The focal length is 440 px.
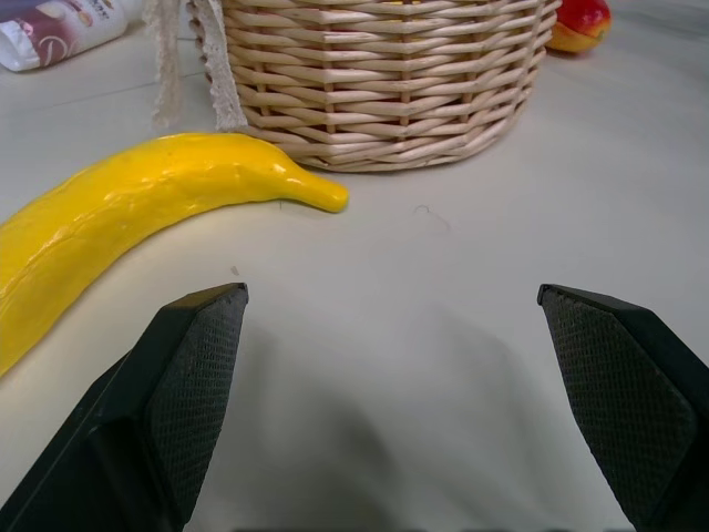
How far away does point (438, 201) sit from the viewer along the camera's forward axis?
0.199 m

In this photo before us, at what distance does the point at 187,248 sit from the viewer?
6.75 inches

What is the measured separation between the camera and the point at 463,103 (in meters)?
0.199

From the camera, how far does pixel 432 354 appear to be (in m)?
0.136

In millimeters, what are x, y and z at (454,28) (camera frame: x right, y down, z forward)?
(40, -96, 172)

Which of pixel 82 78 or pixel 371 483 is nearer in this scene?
pixel 371 483

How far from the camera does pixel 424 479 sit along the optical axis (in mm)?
109

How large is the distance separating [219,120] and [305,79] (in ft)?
0.166

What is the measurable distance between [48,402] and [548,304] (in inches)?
5.50

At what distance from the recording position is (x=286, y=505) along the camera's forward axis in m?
0.103

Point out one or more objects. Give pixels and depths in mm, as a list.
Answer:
- banana (144,212): 164 mm

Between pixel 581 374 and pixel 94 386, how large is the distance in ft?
0.284

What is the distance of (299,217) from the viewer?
0.617ft

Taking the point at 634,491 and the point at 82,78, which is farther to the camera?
the point at 82,78

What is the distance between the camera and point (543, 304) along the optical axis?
102mm

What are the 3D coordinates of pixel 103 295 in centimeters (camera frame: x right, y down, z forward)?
(-8.9, 1.0, 15.4)

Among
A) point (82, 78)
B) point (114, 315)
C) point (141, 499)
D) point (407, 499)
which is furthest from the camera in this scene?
point (82, 78)
